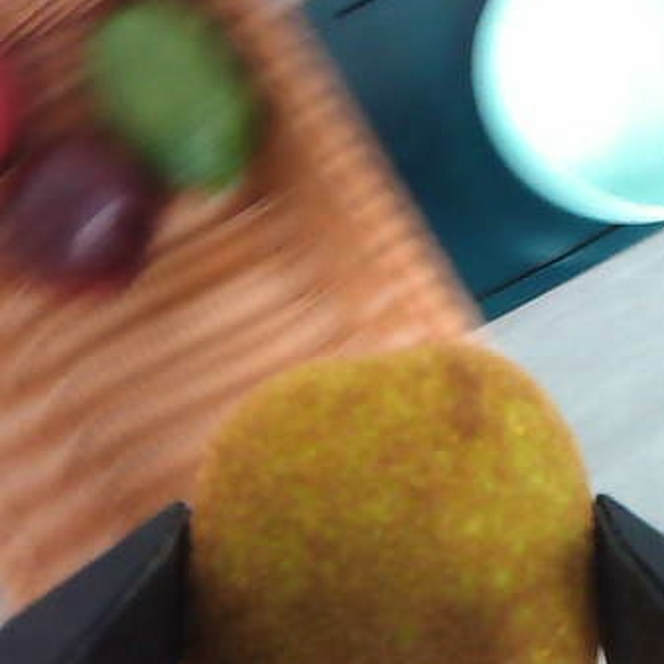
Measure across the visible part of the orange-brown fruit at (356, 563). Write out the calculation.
Real size ≈ 4.9 cm
Edge pixels: (194, 563), (590, 563)
Size in the image = 590 − 194 = 396 px
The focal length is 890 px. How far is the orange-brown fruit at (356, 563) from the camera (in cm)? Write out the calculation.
Distance from the camera = focal length × real size ÷ size in the image = 890 × 4.9 ÷ 396 = 11.0 cm
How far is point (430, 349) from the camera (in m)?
0.123
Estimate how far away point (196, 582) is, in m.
0.112
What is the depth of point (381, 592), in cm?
10.2
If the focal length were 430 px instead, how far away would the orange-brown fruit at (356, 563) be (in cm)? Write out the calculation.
Distance from the camera = focal length × real size ÷ size in the image = 430 × 4.9 ÷ 396 = 5.3 cm
